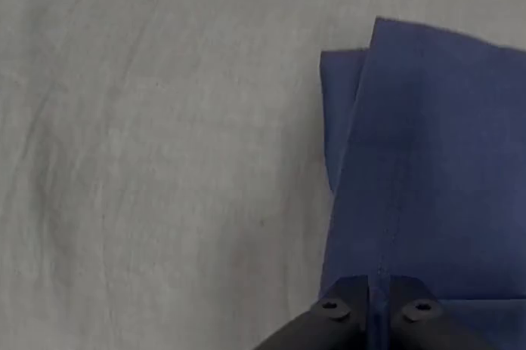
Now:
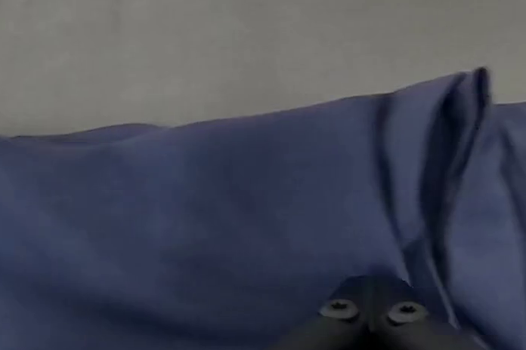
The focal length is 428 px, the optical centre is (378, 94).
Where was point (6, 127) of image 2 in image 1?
out of view
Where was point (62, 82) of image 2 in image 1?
out of view
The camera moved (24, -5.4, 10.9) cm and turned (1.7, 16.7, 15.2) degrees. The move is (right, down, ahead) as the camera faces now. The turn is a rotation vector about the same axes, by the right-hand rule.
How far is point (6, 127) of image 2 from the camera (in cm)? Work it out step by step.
Same point in image 1: out of view, so can't triangulate
Depth ≈ 12.4 cm
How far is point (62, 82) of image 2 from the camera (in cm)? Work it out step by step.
Same point in image 1: out of view, so can't triangulate
Depth ≈ 14.2 cm
